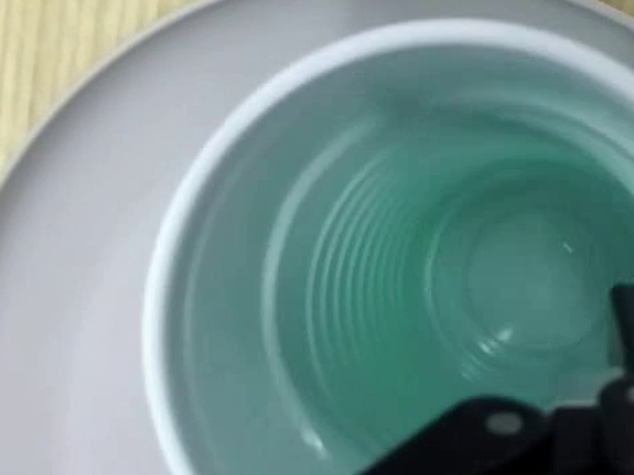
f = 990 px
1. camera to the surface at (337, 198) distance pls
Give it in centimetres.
about 20 cm
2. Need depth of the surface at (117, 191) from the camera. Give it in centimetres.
about 30 cm
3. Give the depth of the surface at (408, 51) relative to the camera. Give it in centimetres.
about 16 cm
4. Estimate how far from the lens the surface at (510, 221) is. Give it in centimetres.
about 23 cm
